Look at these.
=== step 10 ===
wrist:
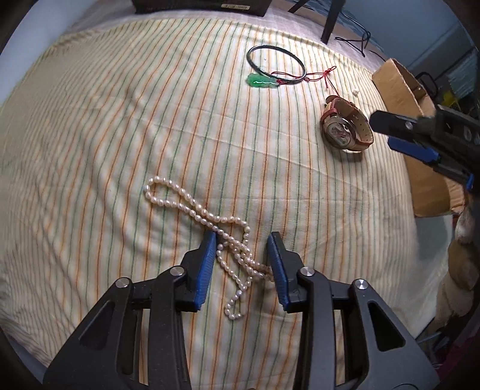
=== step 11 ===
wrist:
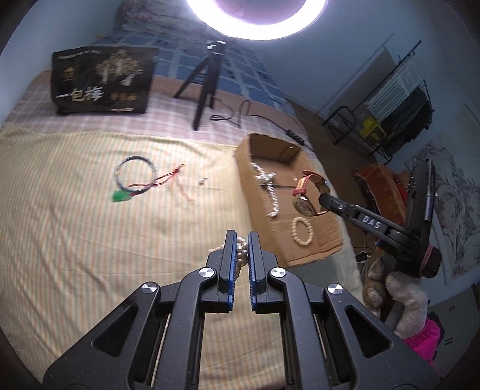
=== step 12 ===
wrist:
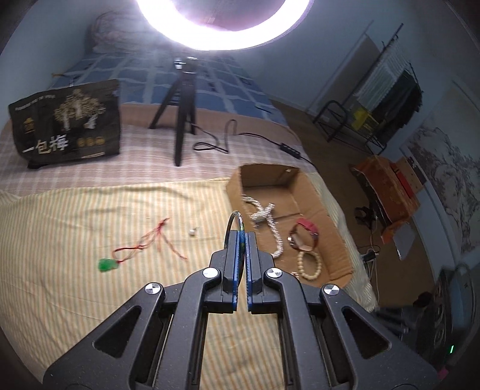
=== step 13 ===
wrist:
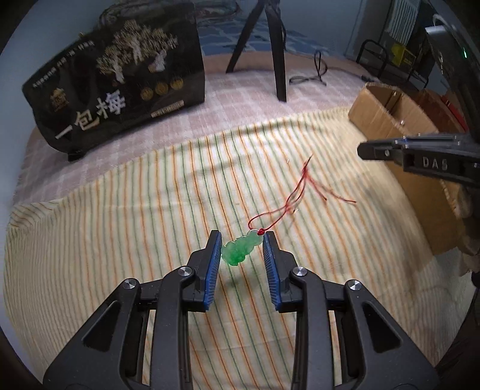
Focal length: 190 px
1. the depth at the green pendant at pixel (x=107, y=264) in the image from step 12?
7.5 inches
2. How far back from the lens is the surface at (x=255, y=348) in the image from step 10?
3.9 inches
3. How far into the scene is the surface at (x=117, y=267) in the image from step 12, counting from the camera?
7.7 inches
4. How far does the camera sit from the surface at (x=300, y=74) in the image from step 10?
6.9 inches
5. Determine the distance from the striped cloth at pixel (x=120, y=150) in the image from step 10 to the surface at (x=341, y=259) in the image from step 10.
7.7 inches
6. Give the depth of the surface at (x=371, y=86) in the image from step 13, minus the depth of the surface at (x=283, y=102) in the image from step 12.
-66.3 inches
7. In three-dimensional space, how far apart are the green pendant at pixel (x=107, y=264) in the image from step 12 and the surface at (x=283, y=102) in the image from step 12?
83.3 inches
